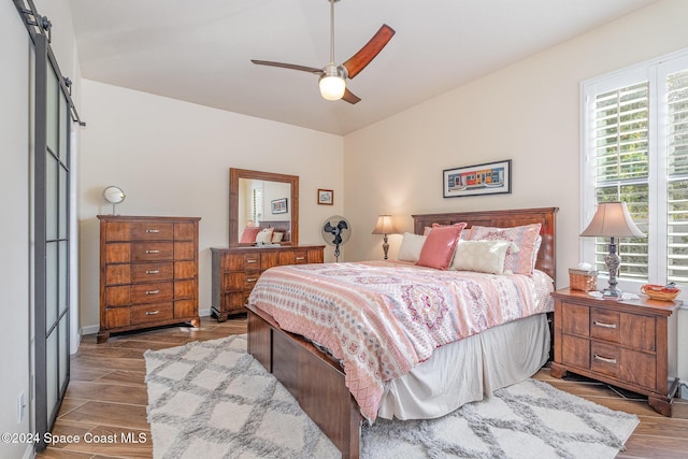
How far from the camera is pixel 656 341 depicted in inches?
80.9

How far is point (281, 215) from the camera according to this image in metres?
4.96

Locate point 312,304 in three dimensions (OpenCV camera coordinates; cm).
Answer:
(-20, 47, 202)

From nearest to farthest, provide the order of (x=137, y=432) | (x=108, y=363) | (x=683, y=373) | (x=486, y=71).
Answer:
1. (x=137, y=432)
2. (x=683, y=373)
3. (x=108, y=363)
4. (x=486, y=71)

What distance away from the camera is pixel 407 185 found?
14.9 ft

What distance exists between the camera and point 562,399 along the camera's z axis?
2.19 metres

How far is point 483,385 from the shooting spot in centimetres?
220

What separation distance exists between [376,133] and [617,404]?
4.15 meters

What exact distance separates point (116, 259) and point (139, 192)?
0.94m

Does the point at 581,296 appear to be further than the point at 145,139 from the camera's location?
No

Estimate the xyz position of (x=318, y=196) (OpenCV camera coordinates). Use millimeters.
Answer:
(-424, -559, 5465)

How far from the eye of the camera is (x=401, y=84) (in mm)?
3906

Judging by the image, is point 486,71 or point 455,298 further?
point 486,71

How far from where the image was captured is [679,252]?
7.68 feet

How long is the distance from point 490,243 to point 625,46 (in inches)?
73.8

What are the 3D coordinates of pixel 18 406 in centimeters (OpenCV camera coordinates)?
(-142, 77, 142)

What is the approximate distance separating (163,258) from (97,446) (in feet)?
7.16

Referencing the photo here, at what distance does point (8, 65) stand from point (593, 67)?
12.6 ft

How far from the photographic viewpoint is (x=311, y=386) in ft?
6.30

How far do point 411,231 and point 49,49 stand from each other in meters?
3.85

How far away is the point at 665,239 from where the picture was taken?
2389mm

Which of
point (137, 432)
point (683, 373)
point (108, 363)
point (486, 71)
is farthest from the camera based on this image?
point (486, 71)
